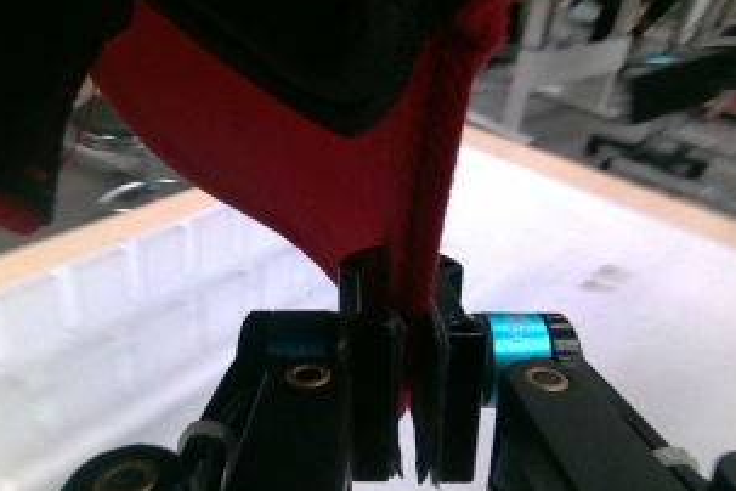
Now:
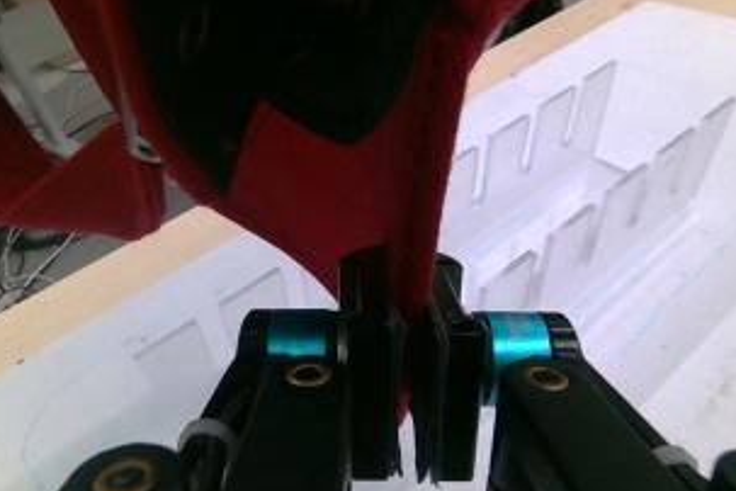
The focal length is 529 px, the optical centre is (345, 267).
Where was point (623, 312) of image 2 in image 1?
hidden
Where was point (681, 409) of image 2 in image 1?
hidden
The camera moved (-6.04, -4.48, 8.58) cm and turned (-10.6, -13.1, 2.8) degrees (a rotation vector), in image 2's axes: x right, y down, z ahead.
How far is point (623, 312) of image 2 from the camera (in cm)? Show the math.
Match in image 1: hidden, so can't triangulate
Estimated depth ≈ 26.1 cm
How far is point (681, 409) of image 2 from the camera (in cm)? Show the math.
Match in image 1: hidden, so can't triangulate
Estimated depth ≈ 22.4 cm
